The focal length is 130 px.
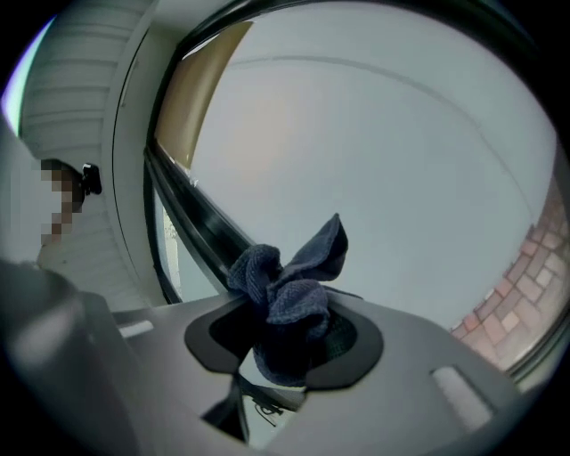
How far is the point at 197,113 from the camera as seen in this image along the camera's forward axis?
33.8 cm

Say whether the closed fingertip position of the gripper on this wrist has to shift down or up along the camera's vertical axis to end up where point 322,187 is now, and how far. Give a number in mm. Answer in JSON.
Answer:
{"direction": "up", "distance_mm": 116}

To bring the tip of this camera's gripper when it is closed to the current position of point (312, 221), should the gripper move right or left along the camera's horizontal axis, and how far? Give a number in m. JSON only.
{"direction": "right", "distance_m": 0.056}

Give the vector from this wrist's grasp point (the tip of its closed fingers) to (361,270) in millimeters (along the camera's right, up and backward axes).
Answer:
(140, -25, -102)

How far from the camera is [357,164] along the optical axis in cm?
18.0

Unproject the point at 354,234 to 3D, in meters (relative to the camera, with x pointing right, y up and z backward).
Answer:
(0.115, -0.016, -0.205)

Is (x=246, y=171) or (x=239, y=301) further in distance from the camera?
(x=246, y=171)

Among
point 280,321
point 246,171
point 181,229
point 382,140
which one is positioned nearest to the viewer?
point 280,321

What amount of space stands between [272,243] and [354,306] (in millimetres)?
232

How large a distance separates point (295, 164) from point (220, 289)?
14.42 inches

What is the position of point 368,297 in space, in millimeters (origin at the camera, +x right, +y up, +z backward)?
(154, -133, -208)

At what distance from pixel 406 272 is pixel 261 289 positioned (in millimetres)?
235

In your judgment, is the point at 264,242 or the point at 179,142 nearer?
the point at 264,242

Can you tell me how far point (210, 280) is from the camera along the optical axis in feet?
1.18

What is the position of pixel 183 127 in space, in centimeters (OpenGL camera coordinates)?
(-40.1, 38.5, -38.7)

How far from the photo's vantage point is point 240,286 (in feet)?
0.28

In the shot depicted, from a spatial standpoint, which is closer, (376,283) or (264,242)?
(376,283)

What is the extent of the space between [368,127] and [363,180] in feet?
0.27

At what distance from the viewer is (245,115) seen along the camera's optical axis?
0.26 meters

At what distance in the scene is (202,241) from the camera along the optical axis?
356 millimetres

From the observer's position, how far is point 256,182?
0.920ft

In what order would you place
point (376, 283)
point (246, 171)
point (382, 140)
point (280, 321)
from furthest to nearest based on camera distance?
1. point (246, 171)
2. point (376, 283)
3. point (382, 140)
4. point (280, 321)

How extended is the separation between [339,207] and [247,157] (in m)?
0.23

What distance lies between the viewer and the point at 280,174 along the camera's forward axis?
9.74 inches

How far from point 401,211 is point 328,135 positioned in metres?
0.16

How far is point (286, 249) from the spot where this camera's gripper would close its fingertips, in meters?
0.17

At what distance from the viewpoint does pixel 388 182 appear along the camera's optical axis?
16.3 centimetres
